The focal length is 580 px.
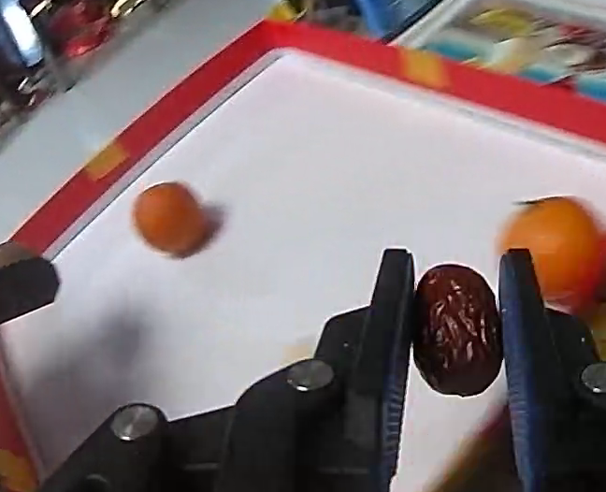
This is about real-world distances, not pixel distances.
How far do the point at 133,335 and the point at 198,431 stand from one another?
0.596ft

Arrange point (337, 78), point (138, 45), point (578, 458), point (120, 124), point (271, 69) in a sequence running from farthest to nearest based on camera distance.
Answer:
1. point (138, 45)
2. point (120, 124)
3. point (271, 69)
4. point (337, 78)
5. point (578, 458)

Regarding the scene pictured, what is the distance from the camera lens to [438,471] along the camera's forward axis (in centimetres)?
16.5

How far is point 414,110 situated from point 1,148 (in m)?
3.523

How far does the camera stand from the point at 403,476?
0.553ft

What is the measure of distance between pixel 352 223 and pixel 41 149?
2989 mm

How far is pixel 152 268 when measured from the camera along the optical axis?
279mm

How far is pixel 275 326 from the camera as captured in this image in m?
0.225

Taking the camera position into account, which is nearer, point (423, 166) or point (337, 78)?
point (423, 166)

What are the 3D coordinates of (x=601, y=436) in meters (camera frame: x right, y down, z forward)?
(0.040, 0.029, 0.071)

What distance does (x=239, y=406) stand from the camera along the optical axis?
81mm

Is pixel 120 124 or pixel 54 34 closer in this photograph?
pixel 120 124

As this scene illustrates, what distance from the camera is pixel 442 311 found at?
0.372ft

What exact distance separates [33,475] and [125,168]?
0.610 ft

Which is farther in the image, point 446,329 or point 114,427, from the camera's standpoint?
point 446,329

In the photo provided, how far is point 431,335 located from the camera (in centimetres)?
11.3

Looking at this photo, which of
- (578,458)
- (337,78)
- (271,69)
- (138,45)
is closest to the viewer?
(578,458)

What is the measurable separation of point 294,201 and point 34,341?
16.5cm

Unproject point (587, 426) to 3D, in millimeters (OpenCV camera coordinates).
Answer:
(38, 28, 73)

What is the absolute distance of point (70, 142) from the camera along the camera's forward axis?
8.851 ft

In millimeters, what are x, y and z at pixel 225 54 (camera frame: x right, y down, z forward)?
(-51, -115, 342)

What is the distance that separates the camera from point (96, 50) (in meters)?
3.642

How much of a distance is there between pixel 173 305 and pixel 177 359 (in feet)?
0.096
